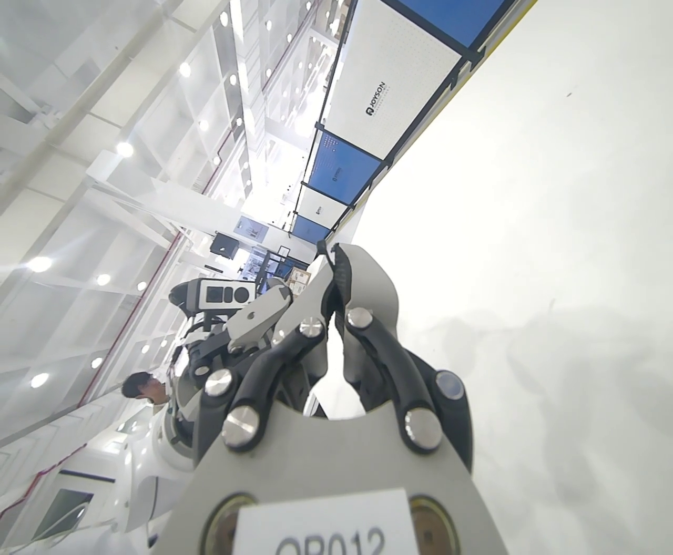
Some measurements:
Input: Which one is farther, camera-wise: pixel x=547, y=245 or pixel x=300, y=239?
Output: pixel x=300, y=239
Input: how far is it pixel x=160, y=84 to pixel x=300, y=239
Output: 11.5 feet
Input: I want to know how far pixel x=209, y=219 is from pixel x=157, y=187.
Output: 3.2 feet
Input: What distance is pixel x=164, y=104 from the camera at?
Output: 14.0 feet
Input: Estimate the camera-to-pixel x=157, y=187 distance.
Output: 13.8 feet
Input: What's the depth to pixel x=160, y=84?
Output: 12.7 feet
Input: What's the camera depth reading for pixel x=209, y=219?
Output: 14.8 feet
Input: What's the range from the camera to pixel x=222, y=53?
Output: 15.5 feet
